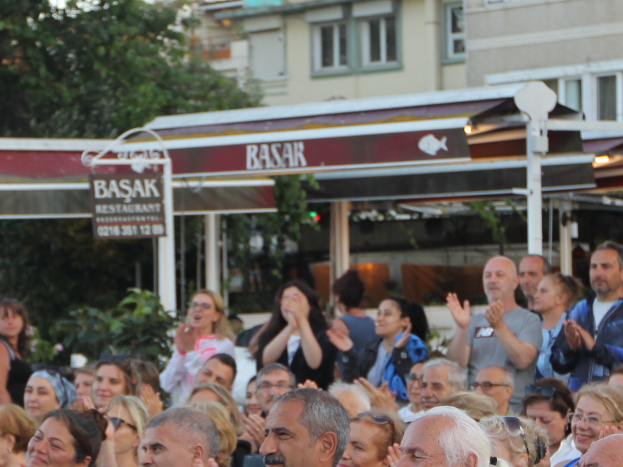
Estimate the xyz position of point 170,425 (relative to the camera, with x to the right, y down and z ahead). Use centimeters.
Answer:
(-43, 59, 524)

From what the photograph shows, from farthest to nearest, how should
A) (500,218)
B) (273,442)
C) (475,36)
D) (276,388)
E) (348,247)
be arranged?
(475,36), (500,218), (348,247), (276,388), (273,442)

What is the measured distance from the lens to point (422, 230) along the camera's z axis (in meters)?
26.6

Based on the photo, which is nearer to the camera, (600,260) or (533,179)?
(600,260)

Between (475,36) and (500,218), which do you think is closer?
(500,218)

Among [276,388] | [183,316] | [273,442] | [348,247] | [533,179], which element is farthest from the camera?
[348,247]

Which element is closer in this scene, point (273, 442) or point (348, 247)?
point (273, 442)

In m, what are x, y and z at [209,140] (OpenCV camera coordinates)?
(-0.86, -0.79, 14.75)

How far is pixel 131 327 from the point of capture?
1307 cm

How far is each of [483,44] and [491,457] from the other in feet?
112

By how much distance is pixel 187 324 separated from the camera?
1128 centimetres

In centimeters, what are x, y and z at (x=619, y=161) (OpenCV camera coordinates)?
(275, -64, 1592)

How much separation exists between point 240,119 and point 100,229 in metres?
3.15

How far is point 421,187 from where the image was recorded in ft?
54.1

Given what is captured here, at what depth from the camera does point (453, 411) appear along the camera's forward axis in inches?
184

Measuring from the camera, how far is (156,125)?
16963 millimetres

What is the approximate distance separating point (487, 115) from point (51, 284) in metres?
8.24

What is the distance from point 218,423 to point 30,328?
5.75 metres

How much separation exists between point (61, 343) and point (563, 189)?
15.6ft

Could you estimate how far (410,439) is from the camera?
4593 millimetres

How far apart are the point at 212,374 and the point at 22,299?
10.9m

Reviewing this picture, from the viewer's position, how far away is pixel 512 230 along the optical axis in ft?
84.2

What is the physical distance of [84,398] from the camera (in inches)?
347
